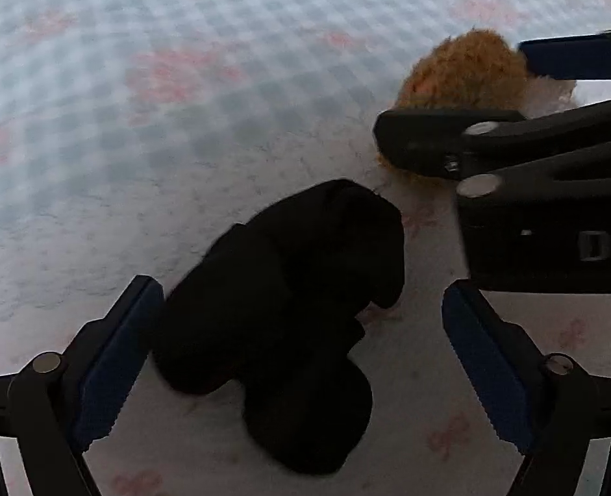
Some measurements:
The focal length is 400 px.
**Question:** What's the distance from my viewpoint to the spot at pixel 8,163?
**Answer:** roughly 125 millimeters

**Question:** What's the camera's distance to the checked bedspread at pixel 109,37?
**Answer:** roughly 160 millimeters

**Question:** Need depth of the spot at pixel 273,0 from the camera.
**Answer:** roughly 182 millimeters

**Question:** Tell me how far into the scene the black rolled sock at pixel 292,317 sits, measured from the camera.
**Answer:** roughly 99 millimeters

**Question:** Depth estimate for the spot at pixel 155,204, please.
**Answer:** roughly 125 millimeters

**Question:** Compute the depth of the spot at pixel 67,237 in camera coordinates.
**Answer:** roughly 117 millimeters

